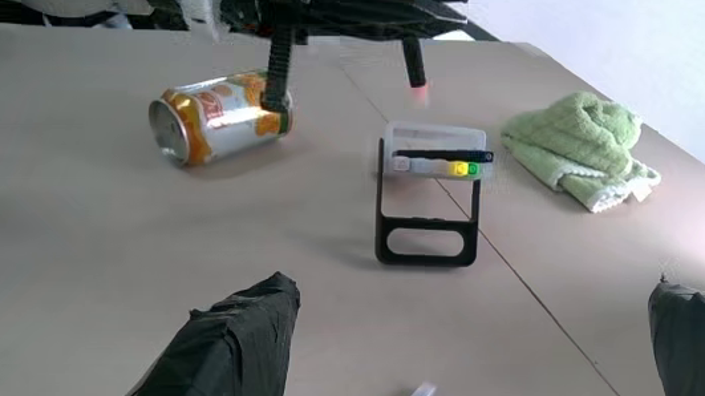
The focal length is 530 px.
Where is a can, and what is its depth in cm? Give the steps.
Pixel: (205, 121)
Opposite edges: (214, 80), (230, 154)
Apparent size = √((230 − 214)² + (154 − 80)²) = 76 px
Actual size ≈ 6.0 cm
Depth = focal length × actual size ÷ apparent size = 530 × 6.0 ÷ 76 = 41.8 cm
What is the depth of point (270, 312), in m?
0.08
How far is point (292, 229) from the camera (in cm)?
39.9
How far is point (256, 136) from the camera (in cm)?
44.7
